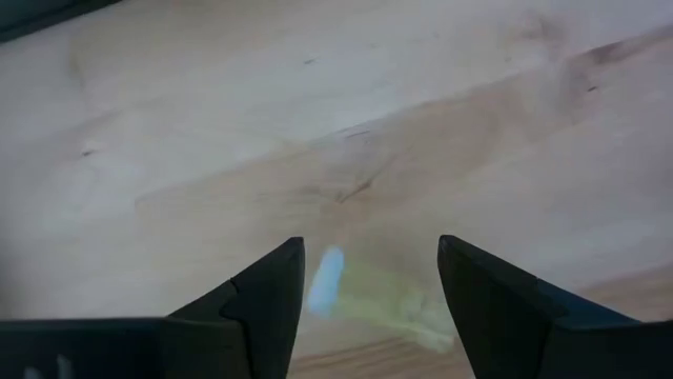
Q1. How far from the camera would you say the pale yellowish bottle located at <362, 297> is in cm?
A1. About 16.3 centimetres.

Q2. End effector frame, image vertical: up or down toward the pale yellowish bottle located at <362, 297>?
A2. In the picture, down.

